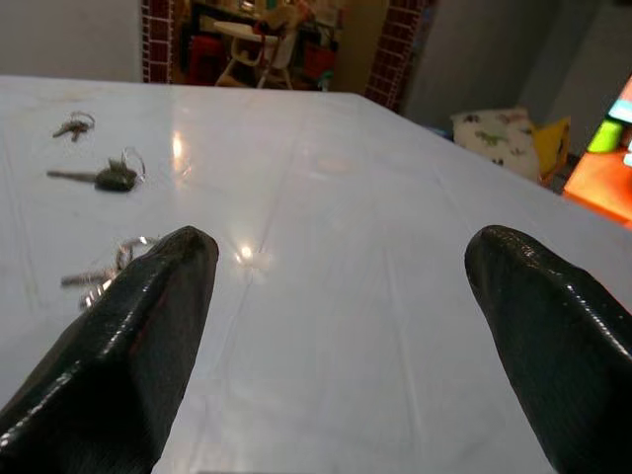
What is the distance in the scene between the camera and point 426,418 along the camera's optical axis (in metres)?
0.23

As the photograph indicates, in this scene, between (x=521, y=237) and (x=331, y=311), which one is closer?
(x=521, y=237)

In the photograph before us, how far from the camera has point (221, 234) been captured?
0.36 metres

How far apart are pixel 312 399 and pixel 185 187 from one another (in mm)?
277

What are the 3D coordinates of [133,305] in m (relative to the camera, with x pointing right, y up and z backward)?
(-0.029, -0.012, -0.065)

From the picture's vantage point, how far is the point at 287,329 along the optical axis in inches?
10.88

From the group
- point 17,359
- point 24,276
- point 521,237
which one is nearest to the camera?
point 521,237

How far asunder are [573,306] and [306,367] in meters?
0.20

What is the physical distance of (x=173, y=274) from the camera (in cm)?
7.5

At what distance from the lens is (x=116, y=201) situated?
0.37m

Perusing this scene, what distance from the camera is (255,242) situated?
0.36 meters

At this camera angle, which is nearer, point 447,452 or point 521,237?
point 521,237

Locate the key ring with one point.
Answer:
[106, 279]

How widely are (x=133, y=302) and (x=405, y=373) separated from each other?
0.760 ft

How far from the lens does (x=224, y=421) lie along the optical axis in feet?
0.68

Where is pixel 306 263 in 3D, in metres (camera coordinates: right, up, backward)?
(-0.008, -0.027, -0.351)

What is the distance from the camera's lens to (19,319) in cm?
23.9

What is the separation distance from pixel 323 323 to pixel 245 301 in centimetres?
5.9
